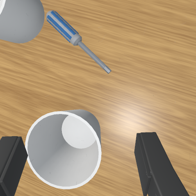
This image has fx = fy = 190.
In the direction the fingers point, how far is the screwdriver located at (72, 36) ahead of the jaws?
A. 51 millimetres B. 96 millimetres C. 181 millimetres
C
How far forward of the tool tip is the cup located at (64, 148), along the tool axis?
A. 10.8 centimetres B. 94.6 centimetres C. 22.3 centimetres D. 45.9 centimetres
A
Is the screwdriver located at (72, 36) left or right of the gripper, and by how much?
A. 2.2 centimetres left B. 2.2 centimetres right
A
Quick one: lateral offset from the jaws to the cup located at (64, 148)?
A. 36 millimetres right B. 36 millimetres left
B
